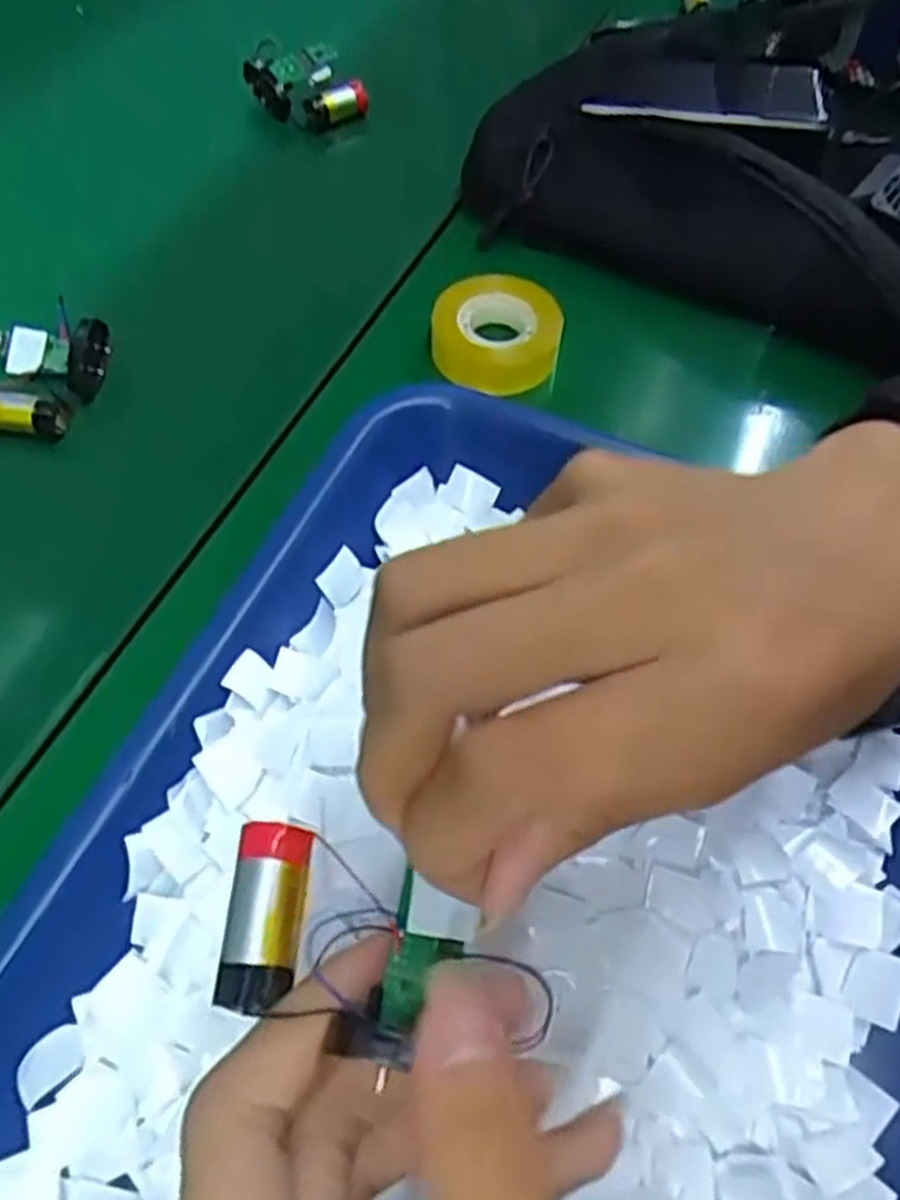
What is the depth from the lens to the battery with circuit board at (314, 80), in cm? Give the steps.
Opposite edges: (247, 86), (366, 86)
Physical span parallel to the image plane ≈ 6.7 cm
Span in the image = 366 − 247 = 119 px
Focal length ≈ 840 px
Distance = focal length × physical span / span in the image = 840 × 6.7 / 119 = 47.3 cm
